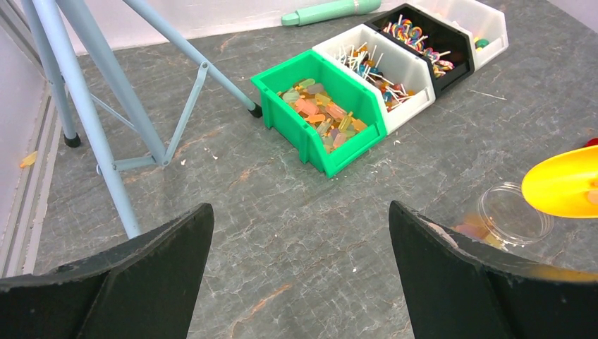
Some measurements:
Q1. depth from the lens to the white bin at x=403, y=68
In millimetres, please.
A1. Approximately 507 mm.

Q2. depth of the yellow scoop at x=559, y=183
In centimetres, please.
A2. Around 27.8 cm.

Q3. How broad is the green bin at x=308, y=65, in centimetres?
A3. Maybe 13.0 cm.

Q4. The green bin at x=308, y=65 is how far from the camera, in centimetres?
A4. Its depth is about 49.3 cm.

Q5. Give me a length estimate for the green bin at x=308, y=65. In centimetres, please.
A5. Around 18.4 cm, longest side.

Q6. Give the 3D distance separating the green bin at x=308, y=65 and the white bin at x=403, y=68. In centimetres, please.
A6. The distance is about 16.0 cm.

